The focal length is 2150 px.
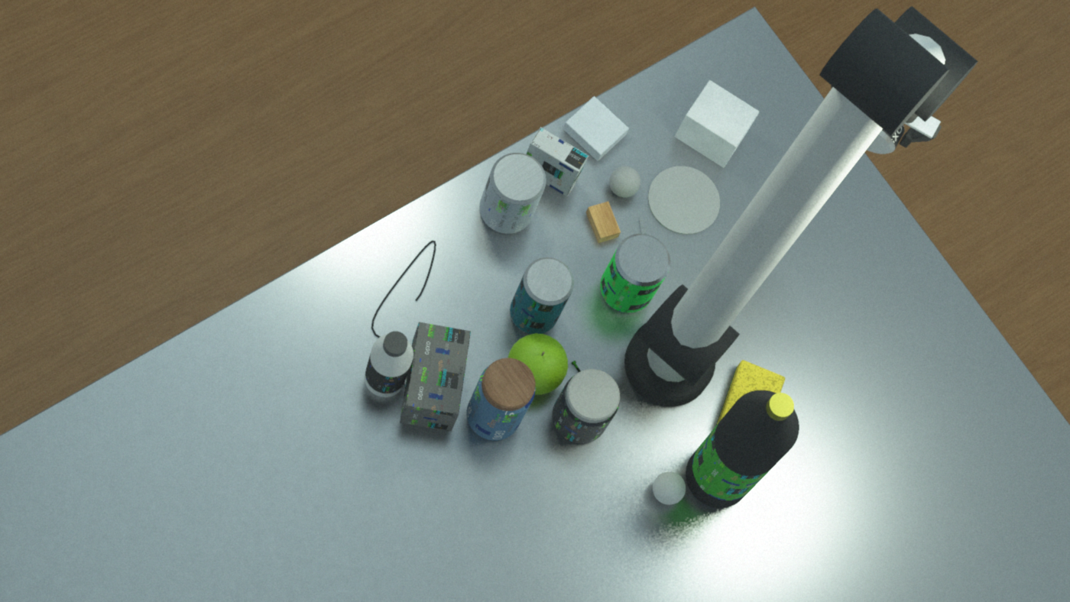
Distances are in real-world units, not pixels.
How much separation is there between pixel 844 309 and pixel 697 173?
0.28 m

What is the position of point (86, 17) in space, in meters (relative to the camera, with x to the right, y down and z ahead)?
(-0.777, -0.492, 3.722)

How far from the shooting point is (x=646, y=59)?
12.714 feet

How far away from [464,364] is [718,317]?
1.112ft

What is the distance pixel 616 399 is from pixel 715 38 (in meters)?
0.61

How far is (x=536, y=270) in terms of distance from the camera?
275.3cm

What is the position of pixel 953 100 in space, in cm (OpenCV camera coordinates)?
(77.0, -36.9, 395.1)

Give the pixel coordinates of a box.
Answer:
(716,124)

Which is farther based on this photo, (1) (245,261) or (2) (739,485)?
(1) (245,261)

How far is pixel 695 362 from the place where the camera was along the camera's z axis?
8.907 feet

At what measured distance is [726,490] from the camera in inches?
107.61

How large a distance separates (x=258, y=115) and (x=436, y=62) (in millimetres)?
332

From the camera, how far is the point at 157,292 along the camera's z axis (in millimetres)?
3569

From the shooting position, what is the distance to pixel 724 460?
2660 millimetres

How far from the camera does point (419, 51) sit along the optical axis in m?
3.81

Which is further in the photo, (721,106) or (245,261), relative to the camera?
(245,261)

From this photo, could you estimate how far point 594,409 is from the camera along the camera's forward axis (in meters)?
2.72

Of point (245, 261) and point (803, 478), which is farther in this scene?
point (245, 261)
